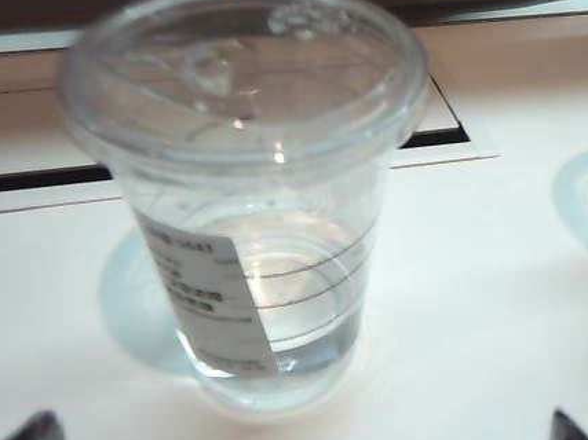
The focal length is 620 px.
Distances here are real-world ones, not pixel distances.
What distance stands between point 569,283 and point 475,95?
0.516 feet

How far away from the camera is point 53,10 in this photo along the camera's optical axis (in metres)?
0.400

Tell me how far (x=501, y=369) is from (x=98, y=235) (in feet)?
0.616

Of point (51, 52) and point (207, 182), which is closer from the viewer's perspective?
point (207, 182)

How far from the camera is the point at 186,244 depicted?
0.524ft

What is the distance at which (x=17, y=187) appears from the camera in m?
0.329

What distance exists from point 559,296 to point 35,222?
0.791 ft

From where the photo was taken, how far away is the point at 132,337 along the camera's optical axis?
0.257m

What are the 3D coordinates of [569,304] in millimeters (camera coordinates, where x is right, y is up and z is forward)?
(116, -36, 257)

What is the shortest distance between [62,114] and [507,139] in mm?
257

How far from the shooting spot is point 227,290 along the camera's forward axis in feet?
0.566

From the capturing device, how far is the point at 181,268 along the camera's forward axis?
170 mm

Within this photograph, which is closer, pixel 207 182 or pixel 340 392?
pixel 207 182

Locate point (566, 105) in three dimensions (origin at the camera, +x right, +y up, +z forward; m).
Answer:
(0.168, 0.071, 0.370)

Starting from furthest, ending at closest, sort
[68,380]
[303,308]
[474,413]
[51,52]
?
[51,52], [68,380], [474,413], [303,308]

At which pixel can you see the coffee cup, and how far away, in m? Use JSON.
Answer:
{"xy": [243, 198], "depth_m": 0.146}

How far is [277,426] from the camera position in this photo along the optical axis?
0.225 meters

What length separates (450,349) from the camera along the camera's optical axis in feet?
0.800
